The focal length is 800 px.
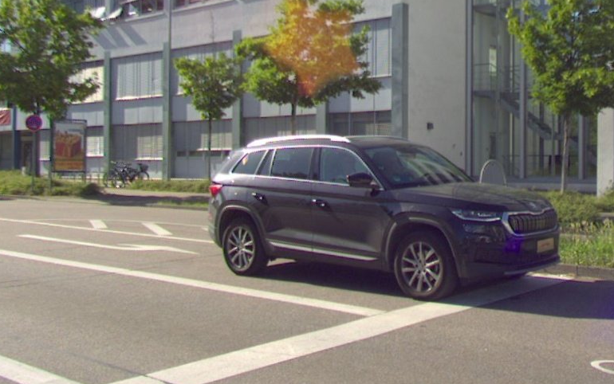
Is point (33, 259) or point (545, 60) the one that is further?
point (545, 60)

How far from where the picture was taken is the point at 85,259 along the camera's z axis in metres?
12.1

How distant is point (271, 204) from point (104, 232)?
773cm

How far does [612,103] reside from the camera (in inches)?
825

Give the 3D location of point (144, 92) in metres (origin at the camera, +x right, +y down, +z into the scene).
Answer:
(-8.17, -4.99, 41.88)

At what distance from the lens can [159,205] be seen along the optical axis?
27543 millimetres

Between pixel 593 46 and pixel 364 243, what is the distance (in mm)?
13509

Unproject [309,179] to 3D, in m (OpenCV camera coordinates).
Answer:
(0.06, -0.14, 9.09)

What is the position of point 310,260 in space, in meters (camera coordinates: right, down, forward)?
(0.07, 0.74, 9.08)

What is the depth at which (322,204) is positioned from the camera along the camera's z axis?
8728 millimetres

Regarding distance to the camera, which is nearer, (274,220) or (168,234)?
(274,220)

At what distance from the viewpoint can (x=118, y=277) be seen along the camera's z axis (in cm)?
1004

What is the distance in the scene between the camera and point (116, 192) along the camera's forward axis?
35.6 m

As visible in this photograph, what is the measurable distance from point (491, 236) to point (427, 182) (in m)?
1.08

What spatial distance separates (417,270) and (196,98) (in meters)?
32.0

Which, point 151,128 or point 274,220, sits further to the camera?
point 151,128

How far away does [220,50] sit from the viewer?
37359mm

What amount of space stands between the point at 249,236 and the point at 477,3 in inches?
1027

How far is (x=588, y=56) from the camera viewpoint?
64.5 feet

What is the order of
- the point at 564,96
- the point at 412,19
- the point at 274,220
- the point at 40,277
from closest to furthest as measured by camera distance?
the point at 274,220
the point at 40,277
the point at 564,96
the point at 412,19

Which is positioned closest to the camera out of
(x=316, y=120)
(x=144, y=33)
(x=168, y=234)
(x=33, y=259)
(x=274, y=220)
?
(x=274, y=220)

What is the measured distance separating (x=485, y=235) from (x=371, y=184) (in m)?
1.45

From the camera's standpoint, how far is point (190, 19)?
3881cm
